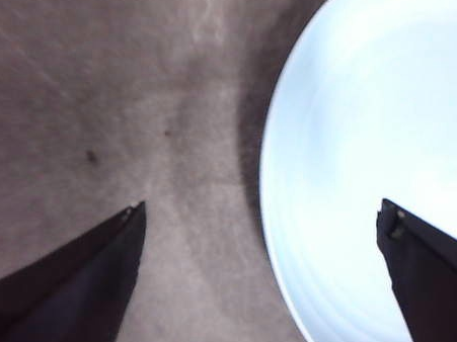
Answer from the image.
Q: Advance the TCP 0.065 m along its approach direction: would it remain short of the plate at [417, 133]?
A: Yes
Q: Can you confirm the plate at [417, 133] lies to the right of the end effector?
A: Yes
